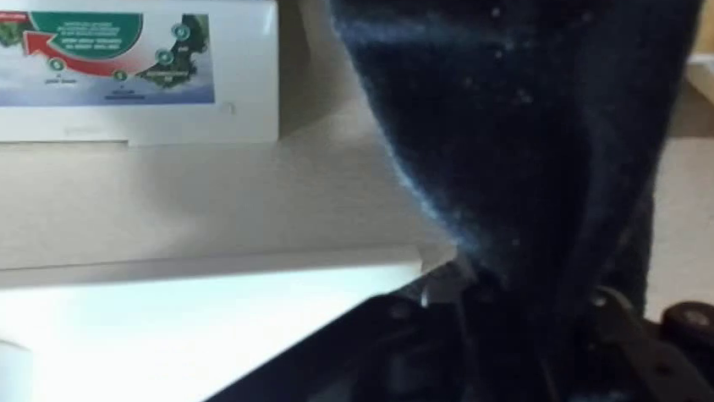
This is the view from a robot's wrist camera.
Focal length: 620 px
<question>Estimate the distance from the camera to the spot at pixel (334, 168). (in metres) Return JSON.</question>
<answer>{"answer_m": 0.530}</answer>
<question>Next: the spot at pixel (164, 285) or the spot at pixel (534, 286), which is closer to the camera? Return JSON.</question>
<answer>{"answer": "spot at pixel (534, 286)"}</answer>
<question>From the camera, how far is the spot at pixel (711, 66) in metres? Return JSON.</question>
<answer>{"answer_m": 0.446}</answer>
<question>Please report the distance between the lens and the spot at pixel (479, 291). (in metres) Return JSON.</question>
<answer>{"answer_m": 0.129}</answer>
<question>Please estimate how far the spot at pixel (185, 175) lies from the spot at pixel (479, 291). (in metres) Return JSON.</question>
<answer>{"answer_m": 0.415}</answer>
<question>So how far away from us is the spot at pixel (115, 245) in this picture in metres? Return JSON.</question>
<answer>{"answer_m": 0.446}</answer>
